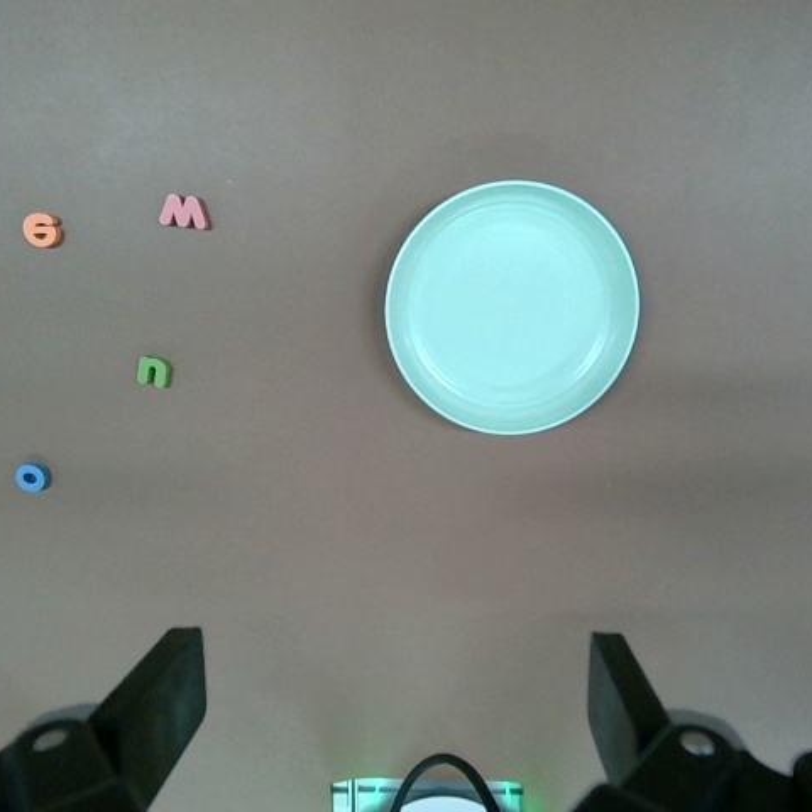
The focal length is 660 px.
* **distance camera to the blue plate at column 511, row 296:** 20.8 in
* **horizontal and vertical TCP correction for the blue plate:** Right by 2.7 in, then up by 4.2 in
